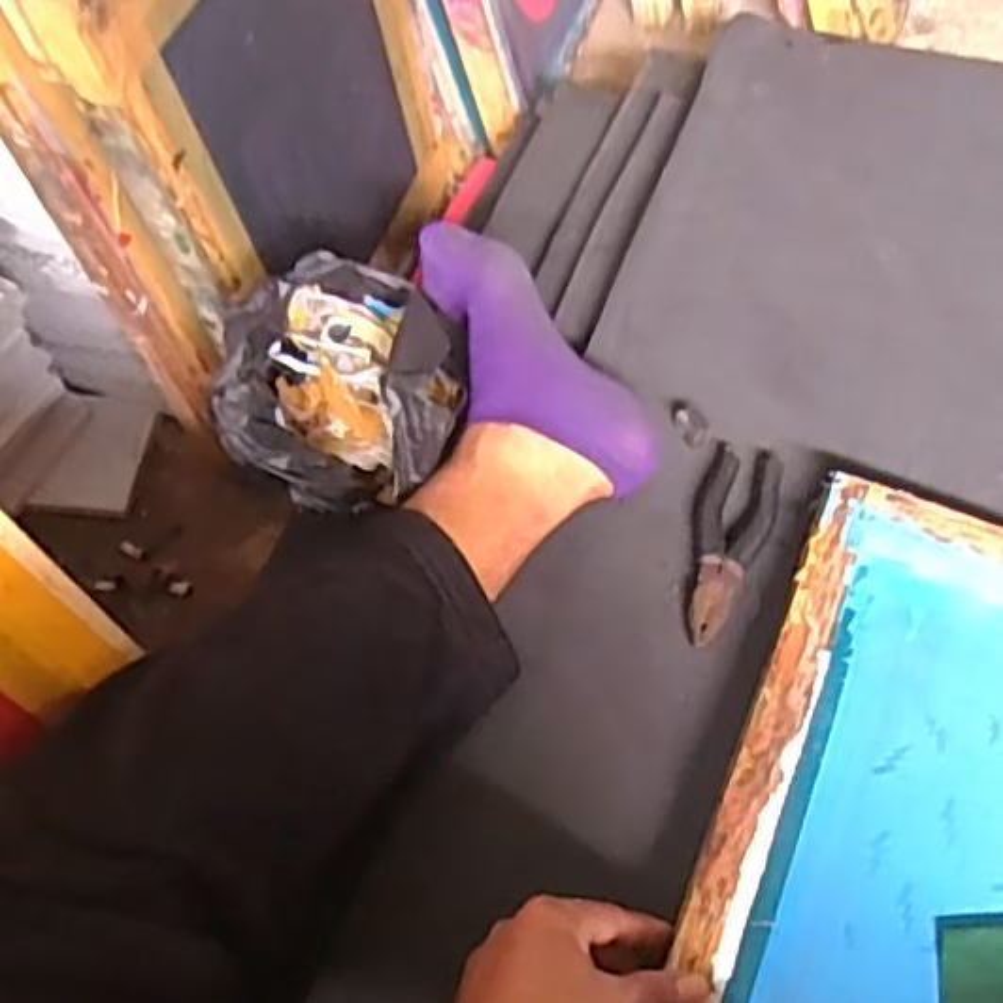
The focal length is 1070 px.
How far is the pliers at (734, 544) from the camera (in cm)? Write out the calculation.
Opposite edges: (728, 444), (699, 648)
Real size parallel to the image plane: about 14.0 cm
Size in the image = sqrt((728 - 699)^2 + (648 - 444)^2) = 206 px
Distance = focal length * real size / size in the image = 1070 * 14.0 / 206 = 72.7 cm
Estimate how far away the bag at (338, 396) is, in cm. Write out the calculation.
Opposite edges: (332, 251), (332, 512)
Real size parallel to the image plane: about 17.9 cm
Size in the image = 512 - 251 = 261 px
Distance = focal length * real size / size in the image = 1070 * 17.9 / 261 = 73.4 cm
